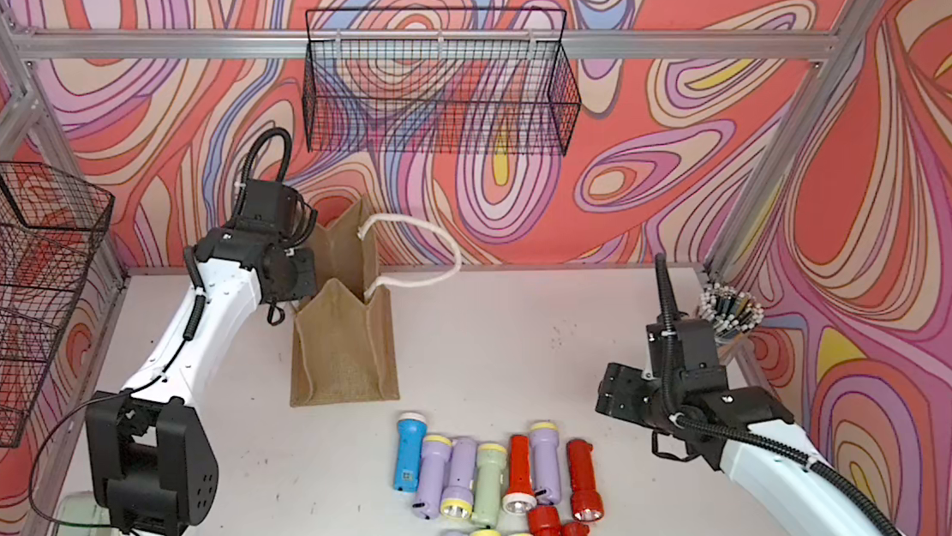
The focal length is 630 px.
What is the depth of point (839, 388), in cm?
93.0
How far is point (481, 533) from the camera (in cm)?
86.2
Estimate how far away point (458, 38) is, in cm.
89.3
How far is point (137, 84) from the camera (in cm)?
96.8
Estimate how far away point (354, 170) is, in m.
1.102
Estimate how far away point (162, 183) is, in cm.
111.4
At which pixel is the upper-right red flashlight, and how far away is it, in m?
(588, 507), 0.891 m
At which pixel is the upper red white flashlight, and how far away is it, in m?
(519, 499), 0.897 m
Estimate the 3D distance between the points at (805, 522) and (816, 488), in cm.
2.9
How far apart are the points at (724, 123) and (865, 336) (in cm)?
39.9
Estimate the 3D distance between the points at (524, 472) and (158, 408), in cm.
57.6
